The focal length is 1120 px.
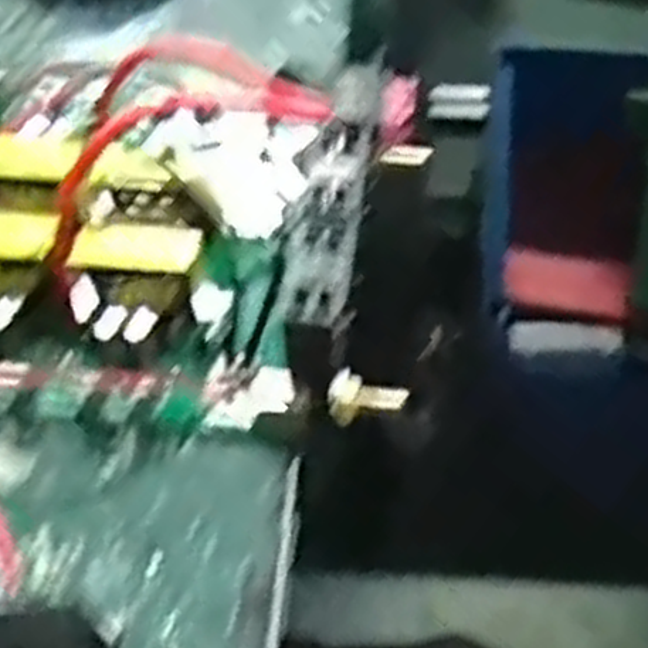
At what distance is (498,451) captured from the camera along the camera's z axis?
3.688 ft

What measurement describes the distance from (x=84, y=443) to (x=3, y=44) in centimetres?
18.4

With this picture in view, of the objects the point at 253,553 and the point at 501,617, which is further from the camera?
the point at 501,617

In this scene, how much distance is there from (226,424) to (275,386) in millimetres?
22

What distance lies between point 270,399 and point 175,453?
3.7 centimetres

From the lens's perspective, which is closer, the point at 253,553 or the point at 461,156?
the point at 253,553

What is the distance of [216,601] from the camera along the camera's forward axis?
380 mm

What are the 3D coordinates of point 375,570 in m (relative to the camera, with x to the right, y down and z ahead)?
(0.052, 0.242, 1.138)

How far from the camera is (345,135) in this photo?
1.316ft

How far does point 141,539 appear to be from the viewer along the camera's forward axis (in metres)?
0.388

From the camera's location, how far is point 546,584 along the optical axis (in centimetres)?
112.3

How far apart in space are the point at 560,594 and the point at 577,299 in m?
0.296

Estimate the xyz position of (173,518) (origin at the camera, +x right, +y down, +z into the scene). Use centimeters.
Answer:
(-4.9, 6.4, 39.1)

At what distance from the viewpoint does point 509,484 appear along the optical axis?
112.5 centimetres

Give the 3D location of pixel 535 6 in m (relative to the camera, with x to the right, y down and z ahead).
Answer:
(0.277, -0.417, 1.421)

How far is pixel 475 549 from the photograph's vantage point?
113.2 cm

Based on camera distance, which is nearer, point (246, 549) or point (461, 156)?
point (246, 549)

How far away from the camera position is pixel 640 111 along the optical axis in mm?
1068

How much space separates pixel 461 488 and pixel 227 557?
2.524 feet

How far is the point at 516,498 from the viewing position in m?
1.125

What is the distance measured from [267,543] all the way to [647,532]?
0.780 metres
